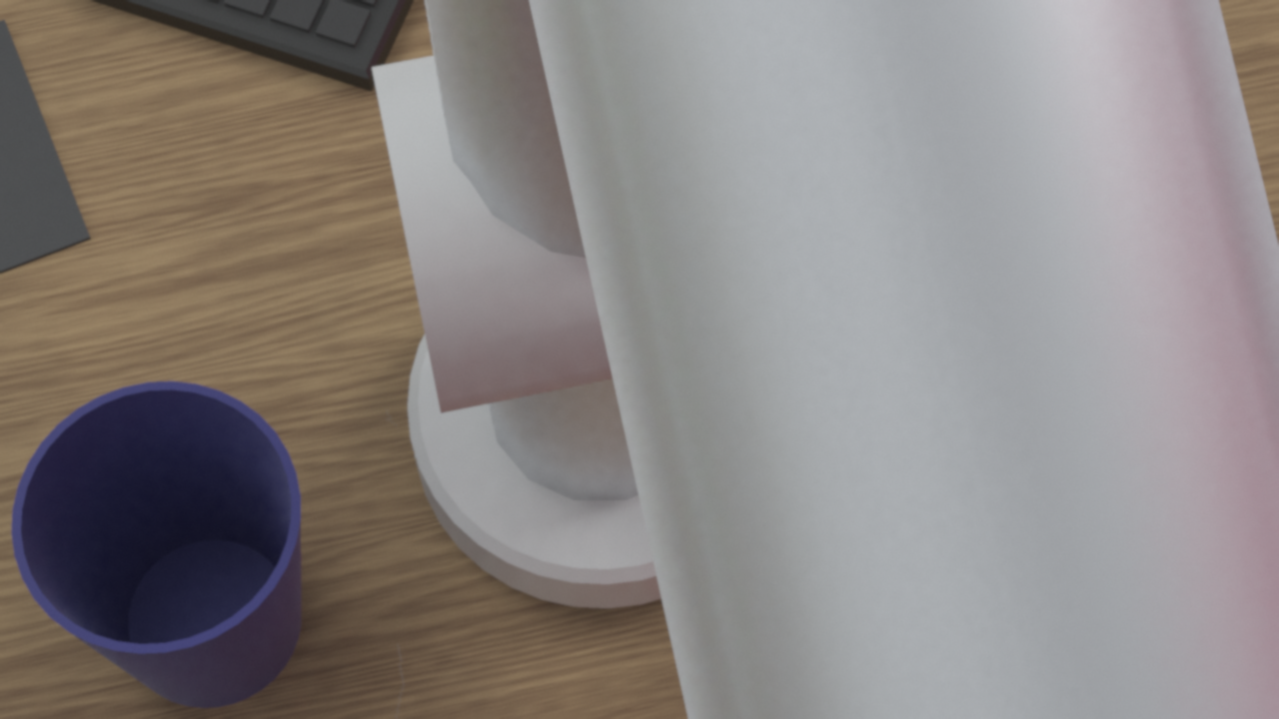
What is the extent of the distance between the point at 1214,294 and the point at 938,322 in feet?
0.106

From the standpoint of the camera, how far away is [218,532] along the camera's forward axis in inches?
35.87

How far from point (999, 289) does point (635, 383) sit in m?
0.048

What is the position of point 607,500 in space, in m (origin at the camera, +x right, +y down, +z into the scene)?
(-0.011, 0.049, 0.889)

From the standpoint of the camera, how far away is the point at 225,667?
837mm

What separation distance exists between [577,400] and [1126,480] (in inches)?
21.34

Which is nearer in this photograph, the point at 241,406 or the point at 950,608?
the point at 950,608

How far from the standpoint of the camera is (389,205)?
0.973 m

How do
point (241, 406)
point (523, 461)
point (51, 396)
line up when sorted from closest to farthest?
1. point (241, 406)
2. point (523, 461)
3. point (51, 396)

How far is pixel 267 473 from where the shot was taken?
84.4 centimetres

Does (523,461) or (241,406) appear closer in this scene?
(241,406)

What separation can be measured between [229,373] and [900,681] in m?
0.700

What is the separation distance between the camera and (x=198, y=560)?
0.913 meters

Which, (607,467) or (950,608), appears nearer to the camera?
(950,608)

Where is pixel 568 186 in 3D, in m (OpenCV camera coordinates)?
(-0.019, -0.046, 0.686)

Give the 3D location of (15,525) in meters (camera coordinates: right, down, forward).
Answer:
(-0.195, 0.052, 0.805)

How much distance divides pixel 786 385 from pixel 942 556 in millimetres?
24

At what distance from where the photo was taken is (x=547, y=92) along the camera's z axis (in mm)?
648

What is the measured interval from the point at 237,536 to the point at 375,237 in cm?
13.0

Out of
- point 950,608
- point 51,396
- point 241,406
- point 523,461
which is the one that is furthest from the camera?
point 51,396

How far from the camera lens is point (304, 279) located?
96.1cm

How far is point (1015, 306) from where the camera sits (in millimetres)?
269

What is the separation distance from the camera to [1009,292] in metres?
0.269
